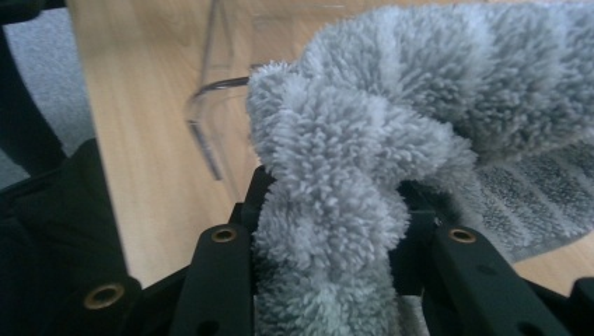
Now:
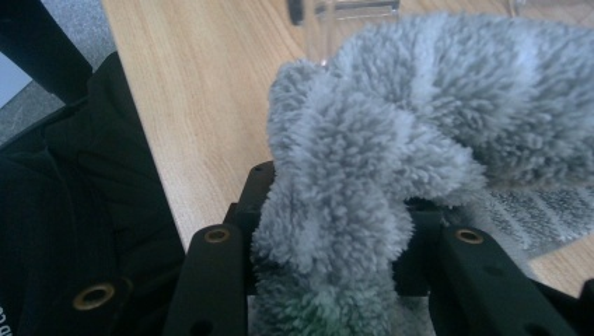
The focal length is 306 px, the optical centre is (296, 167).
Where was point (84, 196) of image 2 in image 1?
[47, 261]
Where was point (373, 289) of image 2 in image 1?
moved
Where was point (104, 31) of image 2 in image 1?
[70, 100]
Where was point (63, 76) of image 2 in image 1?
[35, 151]
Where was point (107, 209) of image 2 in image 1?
[65, 272]
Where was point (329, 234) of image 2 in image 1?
moved
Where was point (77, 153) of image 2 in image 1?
[46, 223]
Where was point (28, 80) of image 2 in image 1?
out of view
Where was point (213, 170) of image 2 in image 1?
[163, 242]
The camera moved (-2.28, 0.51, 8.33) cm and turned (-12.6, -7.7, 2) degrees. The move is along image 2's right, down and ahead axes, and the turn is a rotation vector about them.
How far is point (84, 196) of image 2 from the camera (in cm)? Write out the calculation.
Match in image 1: (47, 261)
Lens distortion: small
Without the rotation = (47, 261) rotated by (12.6, 7.7, -2) degrees = (119, 193)
Disparity in x = 119 − 84 = 35 px
Pixels from centre = 119 − 296 = -177 px
Depth = (focal length × move right − pixels from centre × move ahead) ÷ disparity = (306 × (-2.28) − (-177) × 8.33) ÷ 35 = (-697.68 − (-1474.41)) ÷ 35 = 776.73 ÷ 35 = 22.2 cm
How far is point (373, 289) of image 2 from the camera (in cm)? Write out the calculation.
Match in image 1: it moved, so can't triangulate
Estimated depth ≈ 6.6 cm
